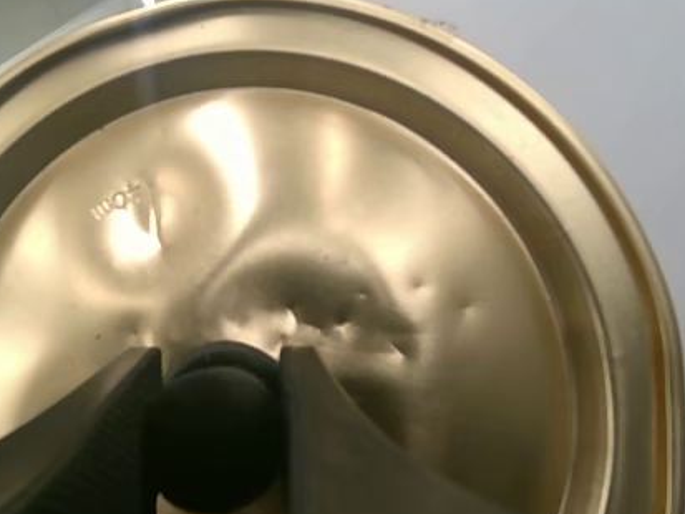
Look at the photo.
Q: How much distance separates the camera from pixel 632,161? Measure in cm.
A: 44.9
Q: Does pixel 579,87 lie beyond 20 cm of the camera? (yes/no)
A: Yes
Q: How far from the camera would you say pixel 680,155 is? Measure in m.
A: 0.450
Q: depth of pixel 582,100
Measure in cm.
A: 45.6
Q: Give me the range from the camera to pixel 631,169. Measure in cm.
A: 44.7
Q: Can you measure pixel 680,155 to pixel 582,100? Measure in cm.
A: 7.4
